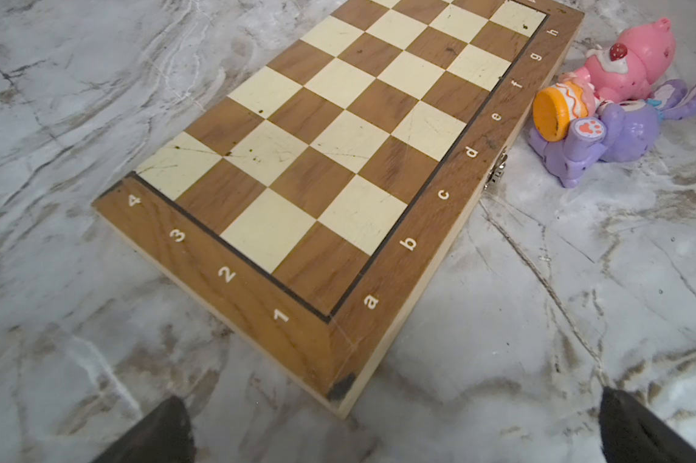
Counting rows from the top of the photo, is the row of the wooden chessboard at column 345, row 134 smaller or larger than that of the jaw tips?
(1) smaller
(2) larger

1

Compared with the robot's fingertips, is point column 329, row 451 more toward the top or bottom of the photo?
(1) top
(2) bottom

2

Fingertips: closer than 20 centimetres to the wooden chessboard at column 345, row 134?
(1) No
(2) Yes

2

